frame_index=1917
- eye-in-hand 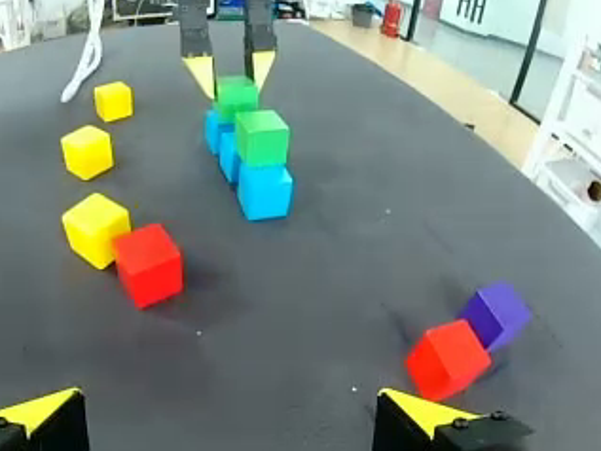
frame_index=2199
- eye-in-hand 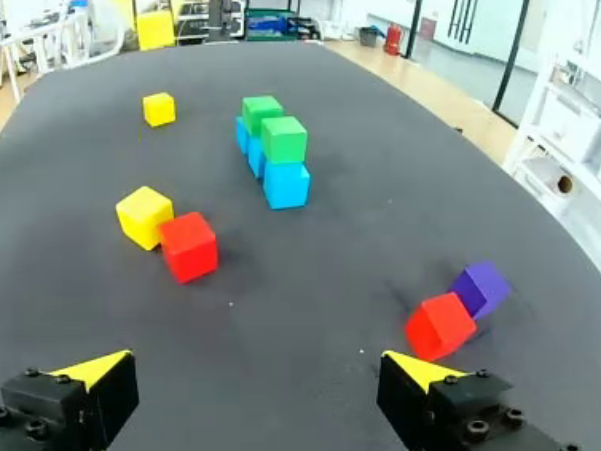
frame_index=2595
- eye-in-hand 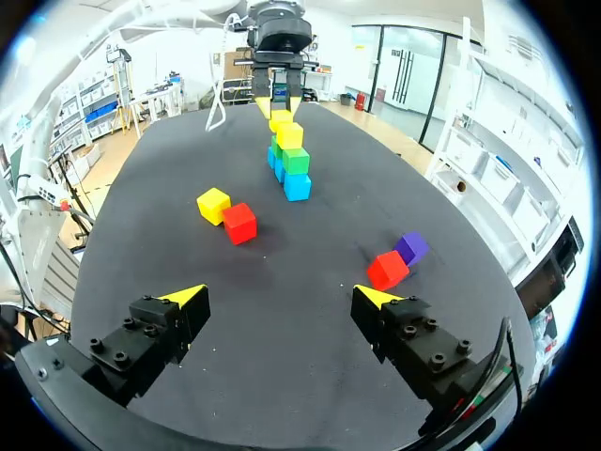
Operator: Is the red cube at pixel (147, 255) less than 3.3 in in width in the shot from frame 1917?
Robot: yes
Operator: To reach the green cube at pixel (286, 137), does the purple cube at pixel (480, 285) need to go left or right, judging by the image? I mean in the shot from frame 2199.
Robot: left
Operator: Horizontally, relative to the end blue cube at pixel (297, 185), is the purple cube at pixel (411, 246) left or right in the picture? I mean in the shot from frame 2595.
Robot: right
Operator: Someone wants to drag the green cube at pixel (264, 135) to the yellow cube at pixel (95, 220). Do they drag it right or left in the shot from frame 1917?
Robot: left
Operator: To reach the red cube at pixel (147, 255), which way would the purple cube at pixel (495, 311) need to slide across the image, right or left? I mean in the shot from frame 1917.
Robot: left
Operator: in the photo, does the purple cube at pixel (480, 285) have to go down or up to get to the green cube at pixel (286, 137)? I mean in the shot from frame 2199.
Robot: up
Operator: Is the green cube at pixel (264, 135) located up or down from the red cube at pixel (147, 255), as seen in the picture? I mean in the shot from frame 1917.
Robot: up
